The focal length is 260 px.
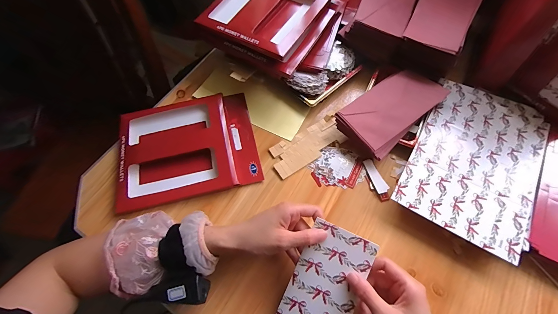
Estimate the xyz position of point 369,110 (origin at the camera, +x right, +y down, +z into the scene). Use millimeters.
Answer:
(155, -79, 448)

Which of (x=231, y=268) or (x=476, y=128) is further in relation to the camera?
(x=476, y=128)

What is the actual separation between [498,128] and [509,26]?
16.4 cm

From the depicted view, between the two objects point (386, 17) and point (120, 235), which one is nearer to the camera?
point (120, 235)

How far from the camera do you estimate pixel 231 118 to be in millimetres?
493

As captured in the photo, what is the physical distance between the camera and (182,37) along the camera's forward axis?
1069mm

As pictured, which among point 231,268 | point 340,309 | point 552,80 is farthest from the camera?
point 552,80

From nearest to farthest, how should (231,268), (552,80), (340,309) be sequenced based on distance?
(340,309), (231,268), (552,80)

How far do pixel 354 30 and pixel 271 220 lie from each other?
0.393 meters

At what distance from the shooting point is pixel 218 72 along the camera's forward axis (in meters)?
0.542

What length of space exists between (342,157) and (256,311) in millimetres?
269

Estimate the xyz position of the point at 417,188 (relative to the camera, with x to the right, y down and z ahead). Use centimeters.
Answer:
(21.0, 4.8, 39.7)

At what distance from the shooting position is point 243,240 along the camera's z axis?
1.091 ft

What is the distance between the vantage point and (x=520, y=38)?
1.297ft

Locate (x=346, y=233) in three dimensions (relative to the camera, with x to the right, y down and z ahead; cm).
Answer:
(8.7, 9.9, 34.1)

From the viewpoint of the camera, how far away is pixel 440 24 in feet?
1.520

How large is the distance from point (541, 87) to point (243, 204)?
530mm

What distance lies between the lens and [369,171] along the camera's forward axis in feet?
1.443

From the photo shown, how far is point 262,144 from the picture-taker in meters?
0.472

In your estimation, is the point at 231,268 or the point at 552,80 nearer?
the point at 231,268

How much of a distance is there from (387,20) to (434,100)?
17.1cm

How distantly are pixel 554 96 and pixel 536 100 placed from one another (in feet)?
0.085

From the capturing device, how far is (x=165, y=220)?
1.176 feet
